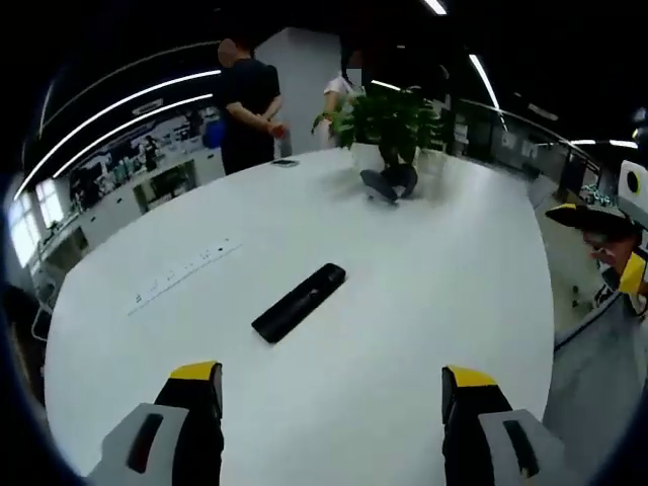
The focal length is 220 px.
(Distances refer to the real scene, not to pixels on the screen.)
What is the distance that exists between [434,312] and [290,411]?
0.715 feet

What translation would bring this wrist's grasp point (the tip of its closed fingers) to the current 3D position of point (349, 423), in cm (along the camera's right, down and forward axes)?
(1.7, 10.8, 3.8)

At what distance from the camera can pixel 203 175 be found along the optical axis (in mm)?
1975

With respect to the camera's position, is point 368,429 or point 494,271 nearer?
point 368,429

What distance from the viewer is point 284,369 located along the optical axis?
0.209 m

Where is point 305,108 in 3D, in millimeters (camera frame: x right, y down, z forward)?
(-385, -1955, 2263)

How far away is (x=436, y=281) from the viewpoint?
309 mm

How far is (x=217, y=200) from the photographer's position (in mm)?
585

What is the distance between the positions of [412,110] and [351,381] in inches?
25.46

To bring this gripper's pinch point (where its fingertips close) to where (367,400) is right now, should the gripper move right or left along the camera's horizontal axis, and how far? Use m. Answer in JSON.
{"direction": "right", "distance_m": 0.035}

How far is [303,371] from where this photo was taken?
208mm

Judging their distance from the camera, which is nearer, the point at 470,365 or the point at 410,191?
the point at 470,365

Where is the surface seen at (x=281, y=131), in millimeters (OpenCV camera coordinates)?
(-329, -796, 1129)

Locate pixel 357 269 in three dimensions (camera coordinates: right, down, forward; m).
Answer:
(0.036, 0.016, 0.333)

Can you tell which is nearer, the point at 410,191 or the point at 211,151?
the point at 410,191

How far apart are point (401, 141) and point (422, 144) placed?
0.069 metres

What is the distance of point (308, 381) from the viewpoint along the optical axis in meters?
0.199

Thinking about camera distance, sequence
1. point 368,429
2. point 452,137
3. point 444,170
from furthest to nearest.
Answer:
1. point 452,137
2. point 444,170
3. point 368,429

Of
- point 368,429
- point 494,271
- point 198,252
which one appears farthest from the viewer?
point 198,252

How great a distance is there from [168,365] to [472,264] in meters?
0.510

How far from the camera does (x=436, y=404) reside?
0.168 meters

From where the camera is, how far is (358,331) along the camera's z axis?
9.76 inches

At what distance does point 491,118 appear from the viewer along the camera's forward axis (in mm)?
3408

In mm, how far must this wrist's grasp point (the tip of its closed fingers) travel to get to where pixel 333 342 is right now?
121

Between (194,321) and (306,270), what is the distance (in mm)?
190

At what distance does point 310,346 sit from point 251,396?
90 mm

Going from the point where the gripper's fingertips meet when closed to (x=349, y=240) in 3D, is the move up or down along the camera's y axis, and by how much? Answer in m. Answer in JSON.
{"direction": "up", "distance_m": 0.086}
